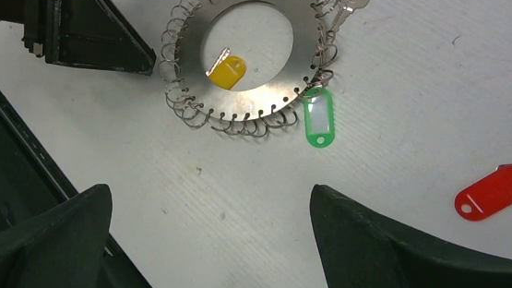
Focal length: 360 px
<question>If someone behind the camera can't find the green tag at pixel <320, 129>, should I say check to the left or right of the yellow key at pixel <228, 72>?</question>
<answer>right</answer>
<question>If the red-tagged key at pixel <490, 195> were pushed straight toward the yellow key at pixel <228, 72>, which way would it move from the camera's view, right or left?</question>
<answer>left</answer>
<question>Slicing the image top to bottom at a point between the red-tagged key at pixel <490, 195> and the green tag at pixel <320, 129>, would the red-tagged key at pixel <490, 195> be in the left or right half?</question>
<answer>right</answer>
